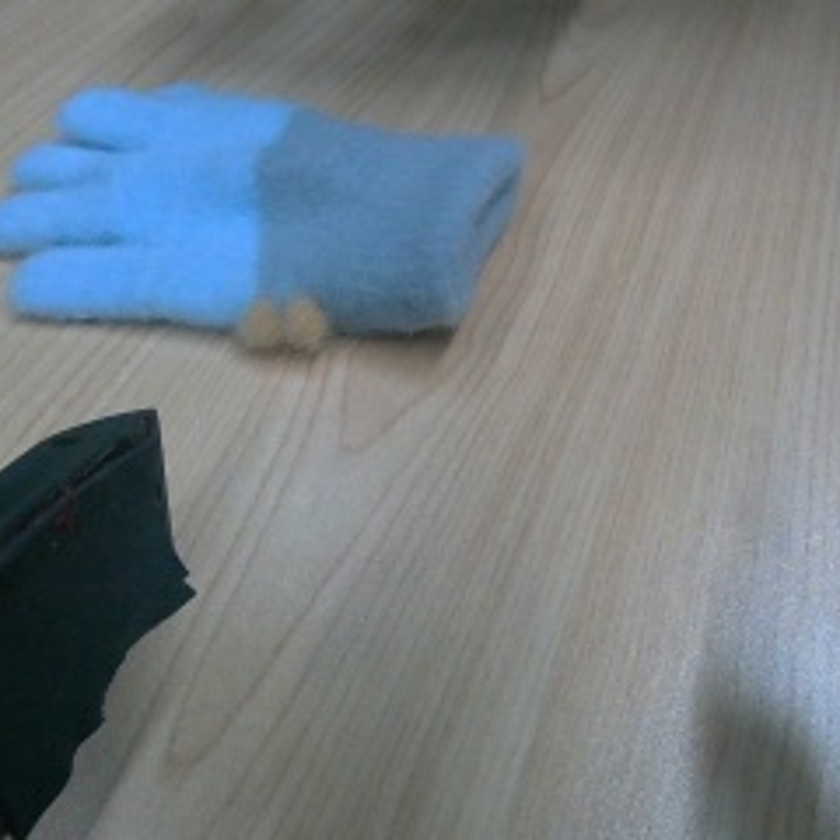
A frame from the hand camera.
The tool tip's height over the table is 2.0 centimeters.
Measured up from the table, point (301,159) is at 1.6 centimeters.
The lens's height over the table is 11.4 centimeters.
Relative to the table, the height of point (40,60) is 0.0 centimeters.
